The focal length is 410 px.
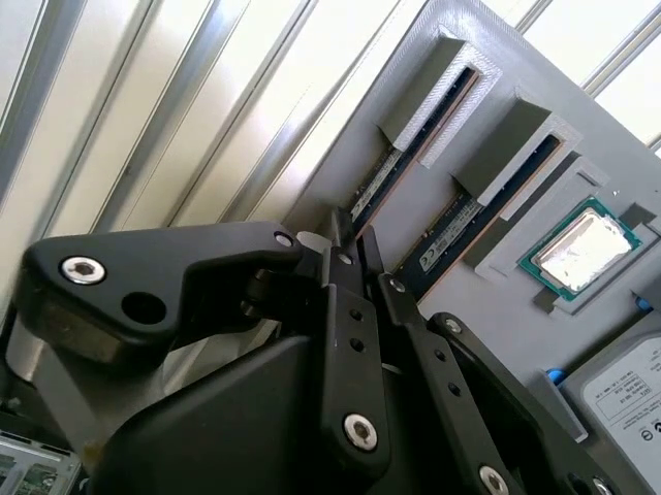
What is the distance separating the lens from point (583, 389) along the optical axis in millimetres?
204

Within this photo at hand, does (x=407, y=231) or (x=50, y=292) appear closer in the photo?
(x=50, y=292)

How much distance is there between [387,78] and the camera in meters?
0.140

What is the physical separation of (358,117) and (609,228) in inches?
4.28

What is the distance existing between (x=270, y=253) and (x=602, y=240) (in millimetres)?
138

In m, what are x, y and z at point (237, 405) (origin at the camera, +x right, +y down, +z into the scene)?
(-0.015, 0.025, 0.065)

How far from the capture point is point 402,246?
17.3 centimetres

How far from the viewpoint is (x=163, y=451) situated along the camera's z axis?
53 mm

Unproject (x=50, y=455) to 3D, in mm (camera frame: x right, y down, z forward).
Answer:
(-147, 110, 213)

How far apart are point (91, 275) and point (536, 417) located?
96 mm

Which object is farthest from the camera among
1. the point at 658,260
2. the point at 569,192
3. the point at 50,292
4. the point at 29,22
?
the point at 658,260

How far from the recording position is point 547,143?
0.432ft

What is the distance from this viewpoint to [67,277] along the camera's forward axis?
63 mm

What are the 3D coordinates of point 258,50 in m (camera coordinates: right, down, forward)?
(-0.024, -0.066, 0.136)

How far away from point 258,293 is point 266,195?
0.067 metres

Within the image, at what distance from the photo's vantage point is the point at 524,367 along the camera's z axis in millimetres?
214

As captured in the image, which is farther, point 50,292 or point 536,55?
point 536,55

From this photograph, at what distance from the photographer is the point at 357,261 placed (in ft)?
0.415

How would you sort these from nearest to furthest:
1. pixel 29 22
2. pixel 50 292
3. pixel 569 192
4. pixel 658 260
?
pixel 50 292 < pixel 29 22 < pixel 569 192 < pixel 658 260

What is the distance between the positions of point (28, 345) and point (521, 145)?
13.9cm

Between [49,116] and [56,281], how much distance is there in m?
0.111

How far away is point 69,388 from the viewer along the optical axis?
0.195 ft
